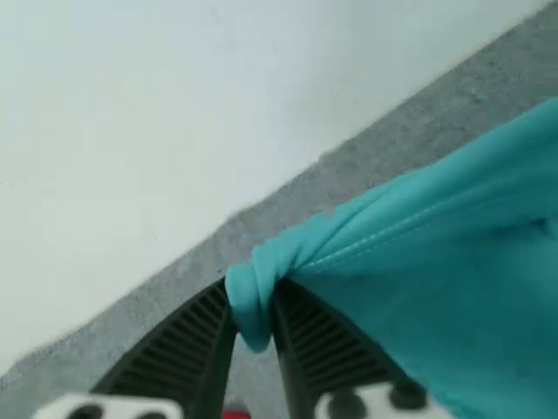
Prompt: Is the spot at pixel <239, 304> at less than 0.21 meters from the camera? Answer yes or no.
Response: yes

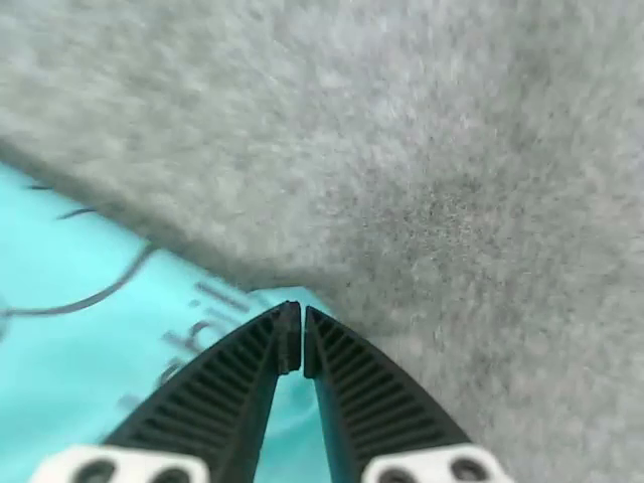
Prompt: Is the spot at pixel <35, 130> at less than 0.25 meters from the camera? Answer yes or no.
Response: yes

